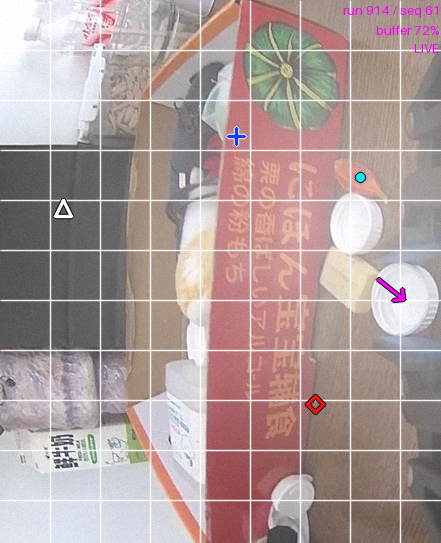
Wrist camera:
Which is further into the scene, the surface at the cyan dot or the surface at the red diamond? The surface at the red diamond
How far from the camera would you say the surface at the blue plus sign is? Approx. 7.2 inches
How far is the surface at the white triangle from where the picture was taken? Approx. 18.0 inches
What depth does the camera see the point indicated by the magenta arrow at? Approx. 5.0 inches
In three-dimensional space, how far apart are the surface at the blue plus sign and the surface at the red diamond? Approx. 6.3 inches
